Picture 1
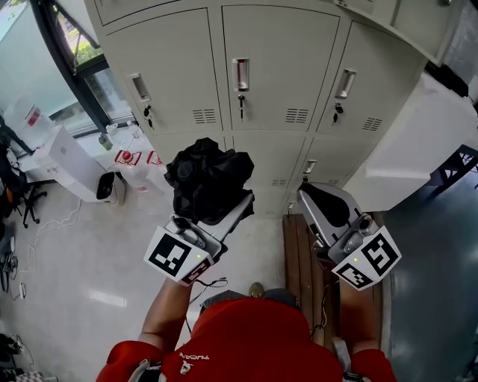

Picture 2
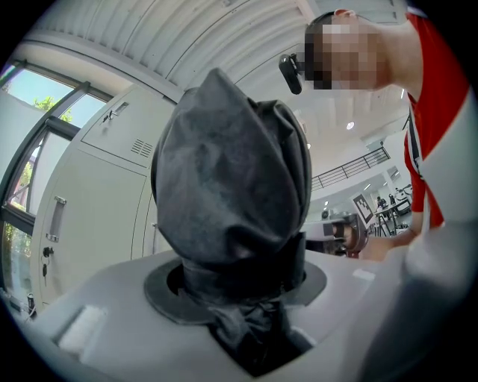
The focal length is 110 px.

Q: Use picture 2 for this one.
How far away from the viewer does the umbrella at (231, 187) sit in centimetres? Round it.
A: 6 cm.
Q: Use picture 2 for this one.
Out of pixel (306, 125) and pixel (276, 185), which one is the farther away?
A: Pixel (306, 125).
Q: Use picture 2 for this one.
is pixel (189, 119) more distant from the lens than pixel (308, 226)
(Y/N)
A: N.
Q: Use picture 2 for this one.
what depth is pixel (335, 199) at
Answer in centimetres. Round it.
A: 478 cm.
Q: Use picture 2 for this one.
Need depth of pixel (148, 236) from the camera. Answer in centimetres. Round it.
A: 26 cm.
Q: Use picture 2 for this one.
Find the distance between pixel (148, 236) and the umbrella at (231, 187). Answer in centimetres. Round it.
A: 35 cm.
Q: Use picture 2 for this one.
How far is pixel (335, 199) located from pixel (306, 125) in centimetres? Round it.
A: 407 cm.
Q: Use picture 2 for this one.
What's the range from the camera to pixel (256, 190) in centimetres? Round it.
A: 6 cm.
